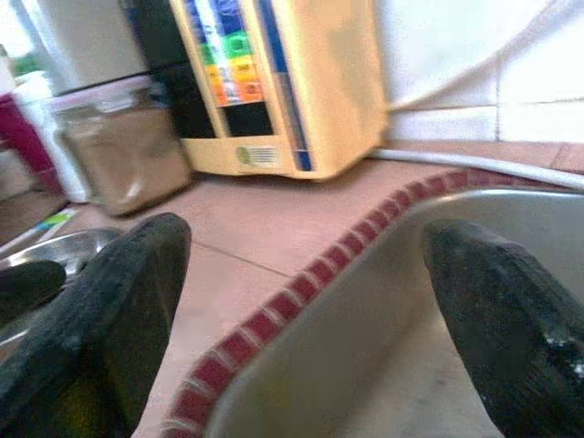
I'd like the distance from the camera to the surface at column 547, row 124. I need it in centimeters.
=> Approx. 33.8 centimeters.
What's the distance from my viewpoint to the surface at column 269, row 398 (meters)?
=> Approx. 0.220 meters.
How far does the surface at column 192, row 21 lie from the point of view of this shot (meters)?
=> Approx. 0.344 meters.
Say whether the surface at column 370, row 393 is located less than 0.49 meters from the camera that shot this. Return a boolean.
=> True
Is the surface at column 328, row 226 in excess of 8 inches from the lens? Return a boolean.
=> True
